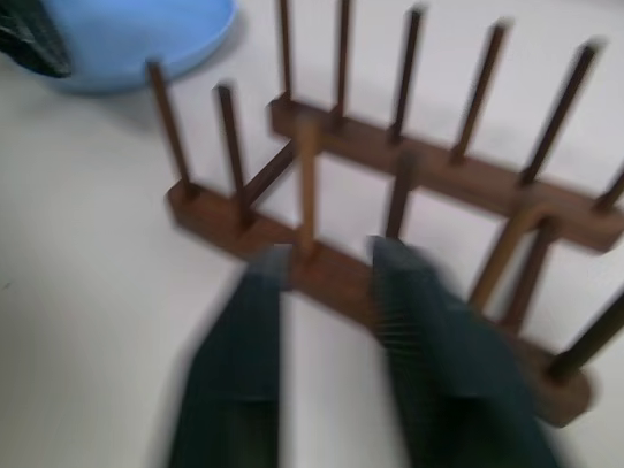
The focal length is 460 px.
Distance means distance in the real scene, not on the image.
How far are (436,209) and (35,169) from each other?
9.90 inches

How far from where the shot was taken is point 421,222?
25.7 centimetres

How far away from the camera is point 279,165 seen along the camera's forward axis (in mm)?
265

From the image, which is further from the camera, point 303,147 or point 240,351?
point 303,147

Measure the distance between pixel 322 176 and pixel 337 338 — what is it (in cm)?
10.8

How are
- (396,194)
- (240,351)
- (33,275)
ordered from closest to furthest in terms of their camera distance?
(240,351)
(396,194)
(33,275)

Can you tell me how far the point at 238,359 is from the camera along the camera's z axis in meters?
0.066

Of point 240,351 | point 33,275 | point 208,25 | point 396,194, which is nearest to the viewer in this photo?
point 240,351

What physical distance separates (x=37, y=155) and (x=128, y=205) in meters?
0.086

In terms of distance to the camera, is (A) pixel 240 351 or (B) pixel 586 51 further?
(B) pixel 586 51

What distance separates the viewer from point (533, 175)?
0.238 meters

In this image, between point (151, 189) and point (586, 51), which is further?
point (151, 189)

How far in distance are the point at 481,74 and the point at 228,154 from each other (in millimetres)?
123

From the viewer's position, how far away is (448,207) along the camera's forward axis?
26.4 cm

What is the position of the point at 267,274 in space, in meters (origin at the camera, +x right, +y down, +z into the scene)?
(-0.008, 0.007, 0.084)

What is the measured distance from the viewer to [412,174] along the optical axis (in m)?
0.140

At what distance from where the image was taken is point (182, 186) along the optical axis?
23.9 centimetres

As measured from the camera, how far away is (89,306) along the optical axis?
0.723ft

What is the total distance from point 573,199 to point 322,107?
0.153 m

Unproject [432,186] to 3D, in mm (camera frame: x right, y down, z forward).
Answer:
(69, -27, 264)

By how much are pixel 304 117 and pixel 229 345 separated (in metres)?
0.236

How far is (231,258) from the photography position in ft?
0.788

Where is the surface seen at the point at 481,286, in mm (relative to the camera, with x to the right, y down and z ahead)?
(57, 18, 156)
